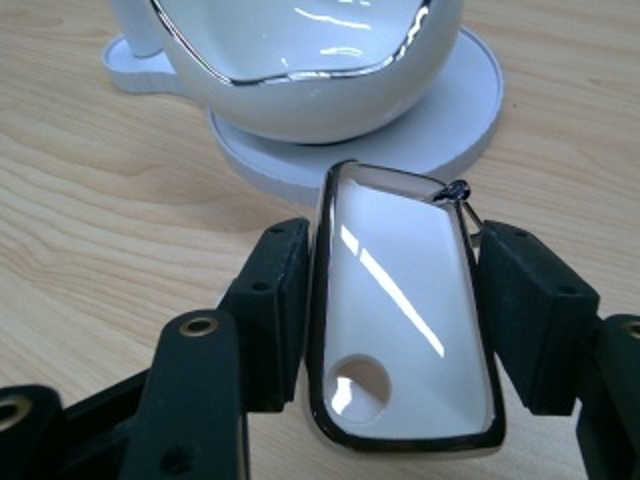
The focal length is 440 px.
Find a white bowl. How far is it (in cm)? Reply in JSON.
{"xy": [355, 77], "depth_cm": 16.1}
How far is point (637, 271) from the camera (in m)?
0.185
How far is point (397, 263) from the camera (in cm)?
10.3
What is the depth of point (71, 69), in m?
0.303
